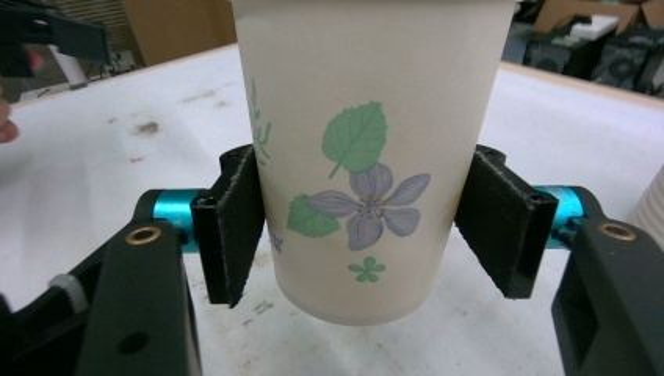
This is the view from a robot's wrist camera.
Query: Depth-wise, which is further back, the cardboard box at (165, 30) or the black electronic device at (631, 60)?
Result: cardboard box
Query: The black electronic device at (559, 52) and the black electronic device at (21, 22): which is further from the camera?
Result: black electronic device at (559, 52)
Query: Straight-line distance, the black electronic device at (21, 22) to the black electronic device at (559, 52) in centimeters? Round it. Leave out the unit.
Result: 151
